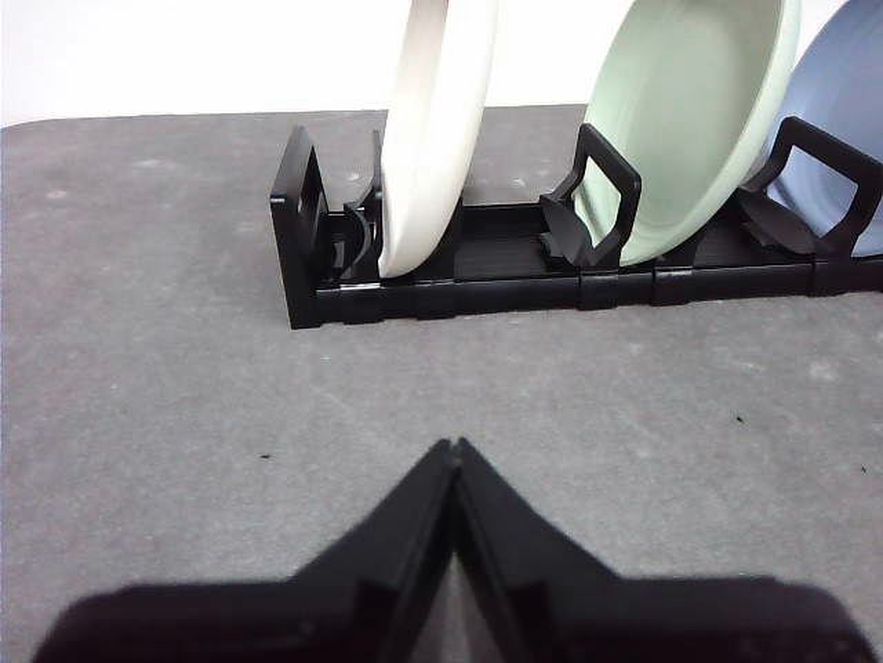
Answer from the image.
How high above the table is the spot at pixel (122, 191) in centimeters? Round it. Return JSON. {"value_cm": 0}
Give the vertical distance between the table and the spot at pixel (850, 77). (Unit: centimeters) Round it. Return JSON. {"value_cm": 10}
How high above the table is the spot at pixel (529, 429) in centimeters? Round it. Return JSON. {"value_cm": 0}
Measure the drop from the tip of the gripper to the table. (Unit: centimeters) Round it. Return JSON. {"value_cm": 11}
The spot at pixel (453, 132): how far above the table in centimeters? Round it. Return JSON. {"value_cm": 12}
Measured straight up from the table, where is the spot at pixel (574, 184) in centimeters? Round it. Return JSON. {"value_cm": 4}
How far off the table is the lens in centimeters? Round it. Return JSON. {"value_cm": 20}
